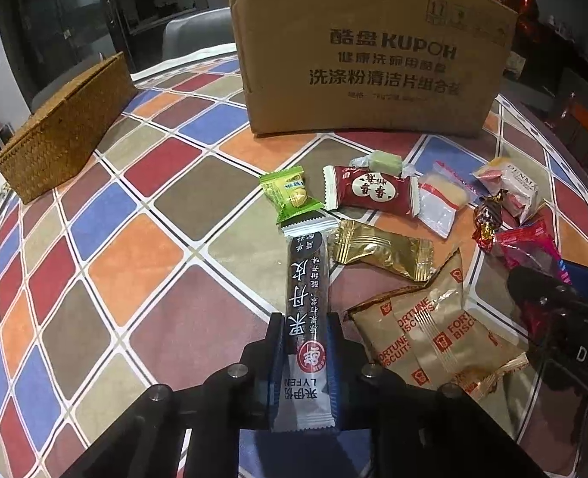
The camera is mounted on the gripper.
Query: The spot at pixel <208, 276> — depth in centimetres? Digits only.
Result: 15.1
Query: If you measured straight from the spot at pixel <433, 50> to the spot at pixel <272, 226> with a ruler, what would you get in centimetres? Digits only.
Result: 18.7
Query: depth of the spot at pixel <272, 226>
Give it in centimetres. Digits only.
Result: 16.8
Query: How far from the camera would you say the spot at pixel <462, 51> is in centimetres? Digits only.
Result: 14.1
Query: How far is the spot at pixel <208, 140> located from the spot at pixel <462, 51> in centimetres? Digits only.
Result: 24.3
